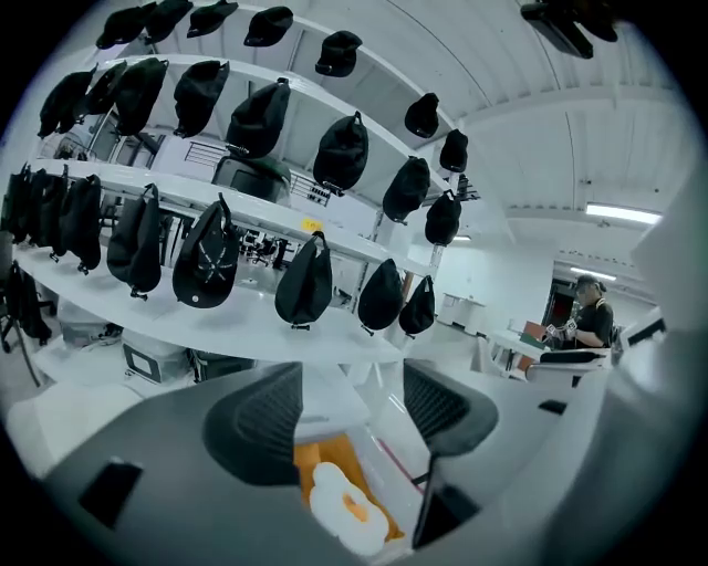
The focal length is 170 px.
Prompt: Find which of the spot at column 252, row 362 and the spot at column 477, row 191 lies farther from the camera.
Response: The spot at column 477, row 191

Prompt: What is the direct line distance between the spot at column 477, row 191 and the spot at column 361, row 335 (centimetres)?
Response: 267.5 centimeters

Prompt: Hey, which is nearer the camera, the spot at column 361, row 335 or the spot at column 506, row 276?
Response: The spot at column 361, row 335

Prompt: Can you tell how far the spot at column 246, row 317 is from the camera (centimetres)?
Response: 55.9 centimeters

